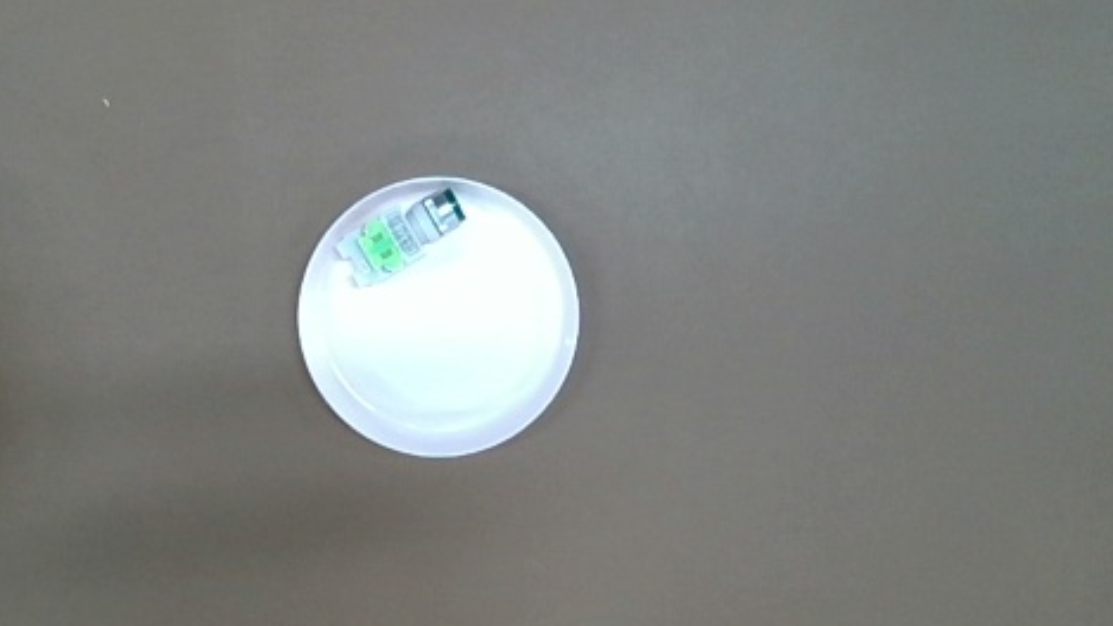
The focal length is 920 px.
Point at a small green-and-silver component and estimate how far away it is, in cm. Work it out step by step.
Pixel: (388, 243)
Opposite edges: (353, 264), (457, 202)
Apparent span = √((457 - 353)² + (264 - 202)²) = 121 px
Real span ≈ 7.8 cm
Distance = focal length × real span / apparent span = 920 × 7.8 / 121 = 59.3 cm
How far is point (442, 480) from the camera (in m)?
0.64
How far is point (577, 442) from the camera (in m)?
0.63
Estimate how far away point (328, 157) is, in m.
0.61
